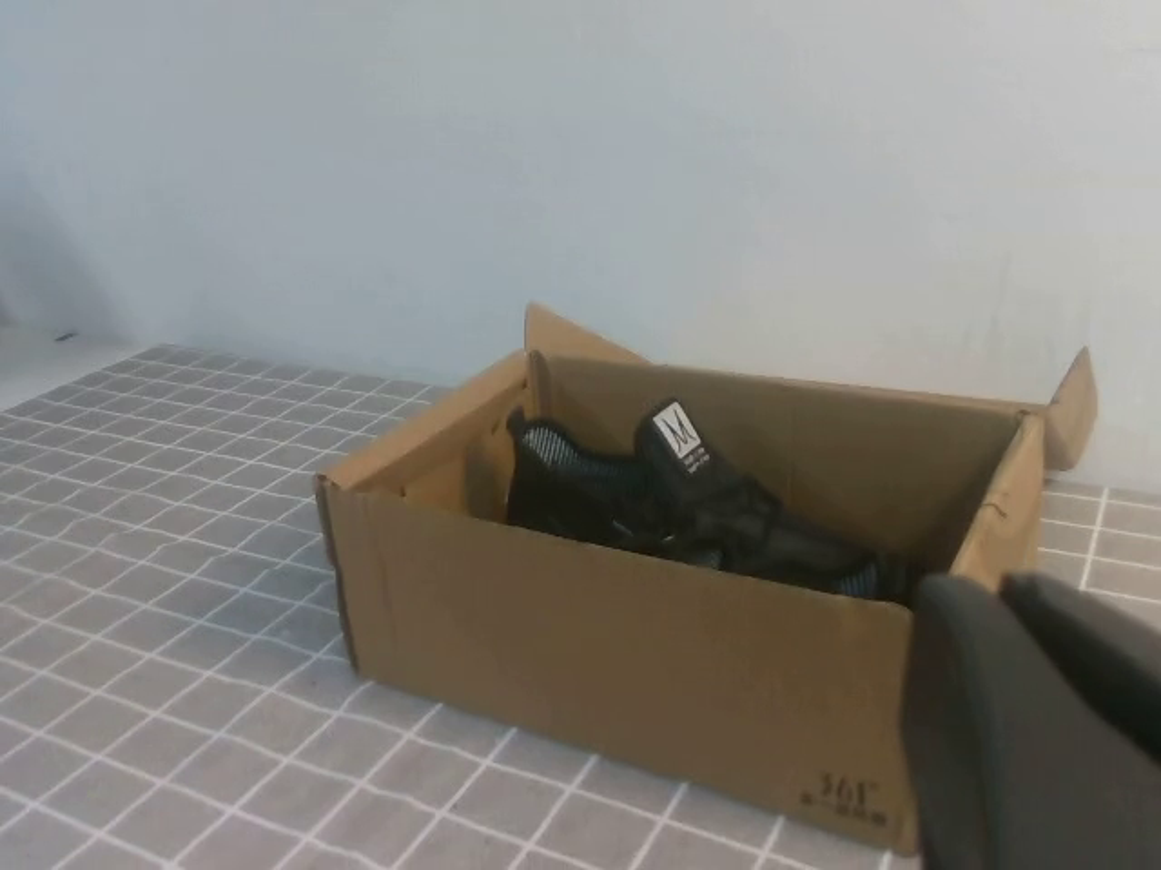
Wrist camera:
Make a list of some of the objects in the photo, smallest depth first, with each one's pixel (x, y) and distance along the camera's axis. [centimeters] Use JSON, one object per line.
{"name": "brown cardboard box", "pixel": [773, 696], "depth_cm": 46.9}
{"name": "black mesh shoe", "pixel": [679, 499], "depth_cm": 60.1}

